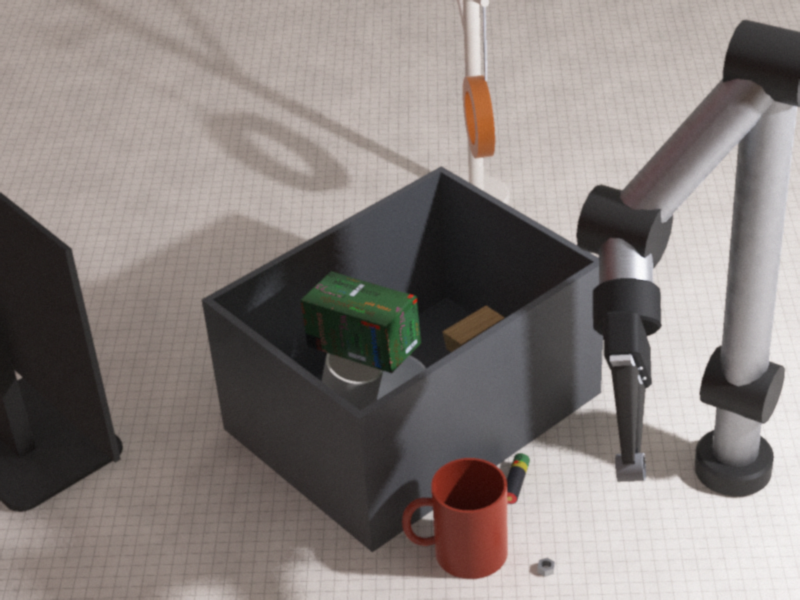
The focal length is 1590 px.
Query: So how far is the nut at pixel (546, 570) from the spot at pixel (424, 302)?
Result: approx. 0.51 metres
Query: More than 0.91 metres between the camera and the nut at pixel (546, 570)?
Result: yes
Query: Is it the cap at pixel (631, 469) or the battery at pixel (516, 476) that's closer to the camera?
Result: the cap
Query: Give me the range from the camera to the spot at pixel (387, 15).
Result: approx. 2.92 metres
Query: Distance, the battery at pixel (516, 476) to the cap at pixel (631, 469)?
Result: approx. 0.40 metres
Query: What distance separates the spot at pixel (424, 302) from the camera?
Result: approx. 2.24 metres
